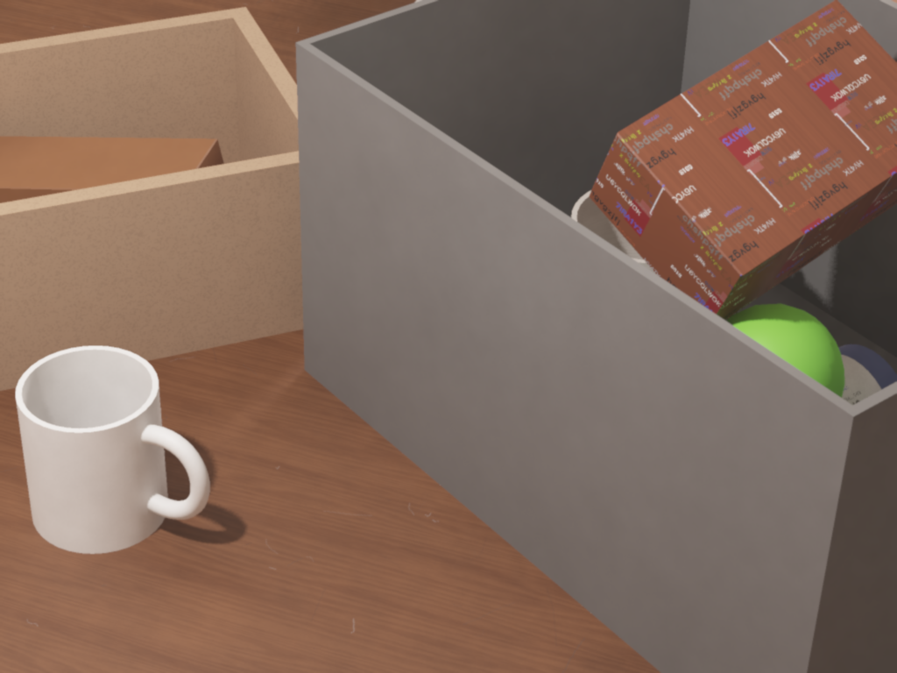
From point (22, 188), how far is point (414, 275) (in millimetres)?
292

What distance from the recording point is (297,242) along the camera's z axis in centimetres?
118.1

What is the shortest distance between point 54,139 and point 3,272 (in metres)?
0.150

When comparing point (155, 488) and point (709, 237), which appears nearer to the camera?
point (709, 237)

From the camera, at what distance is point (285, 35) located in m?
1.531

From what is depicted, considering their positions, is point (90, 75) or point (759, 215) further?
point (90, 75)

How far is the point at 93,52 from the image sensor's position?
1271 mm

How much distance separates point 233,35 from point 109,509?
15.52 inches

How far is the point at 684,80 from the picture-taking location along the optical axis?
4.166 ft

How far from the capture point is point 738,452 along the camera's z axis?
2.875 ft

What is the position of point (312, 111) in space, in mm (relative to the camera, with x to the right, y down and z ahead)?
(-74, -122, 1069)

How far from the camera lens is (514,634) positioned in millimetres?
1011

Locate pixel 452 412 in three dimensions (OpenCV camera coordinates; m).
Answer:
(0.002, 0.041, 1.064)

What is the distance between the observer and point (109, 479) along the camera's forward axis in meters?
1.025

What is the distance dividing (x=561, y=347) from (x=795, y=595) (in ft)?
0.551

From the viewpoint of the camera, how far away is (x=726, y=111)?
100.9 centimetres

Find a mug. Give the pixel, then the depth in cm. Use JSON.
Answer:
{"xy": [103, 464], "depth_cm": 101.8}

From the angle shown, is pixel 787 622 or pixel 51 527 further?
pixel 51 527
